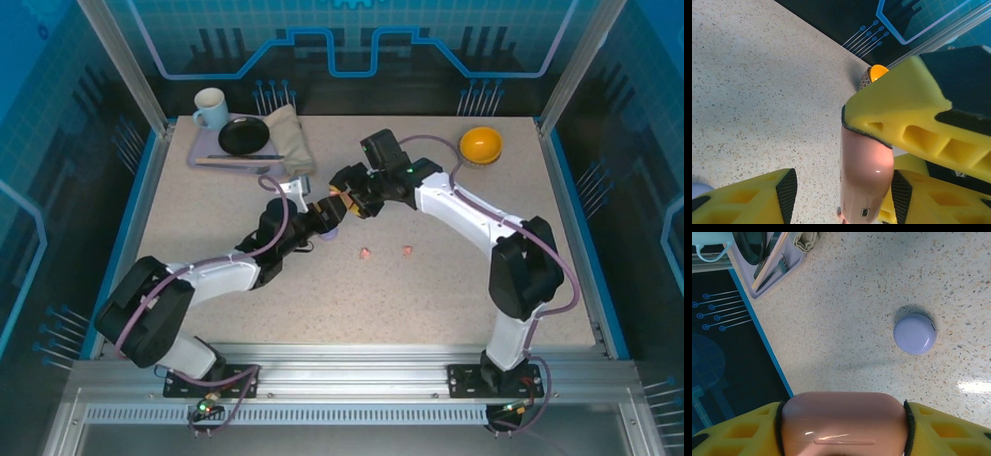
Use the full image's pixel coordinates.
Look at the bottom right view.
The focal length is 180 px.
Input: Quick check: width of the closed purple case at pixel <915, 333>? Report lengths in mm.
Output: 47
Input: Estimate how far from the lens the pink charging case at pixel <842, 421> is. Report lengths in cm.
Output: 7.4
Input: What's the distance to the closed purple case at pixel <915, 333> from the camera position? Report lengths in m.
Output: 0.205
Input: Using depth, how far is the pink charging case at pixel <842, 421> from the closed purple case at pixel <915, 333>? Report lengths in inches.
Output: 6.3
